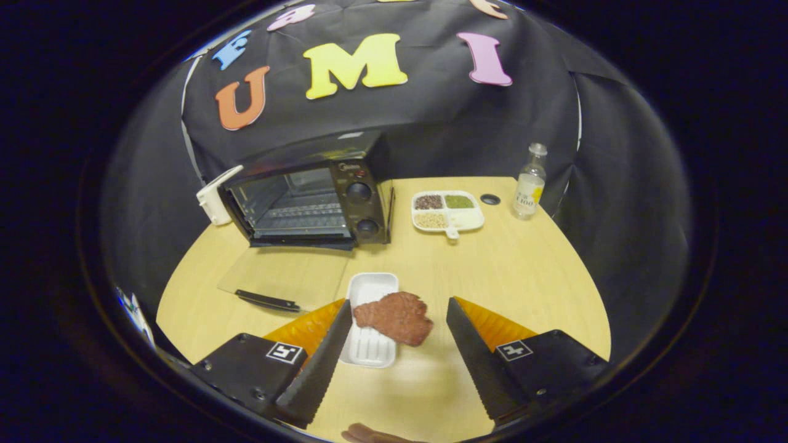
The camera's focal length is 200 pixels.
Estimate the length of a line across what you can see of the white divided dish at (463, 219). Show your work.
Actual size ≈ 16.0 cm
Opposite edges: (412, 216), (482, 213)
Size in the image = √((482 - 412)² + (216 - 213)²) = 70 px
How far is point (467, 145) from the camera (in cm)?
61.8
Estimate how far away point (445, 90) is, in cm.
49.0
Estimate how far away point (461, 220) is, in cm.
40.6
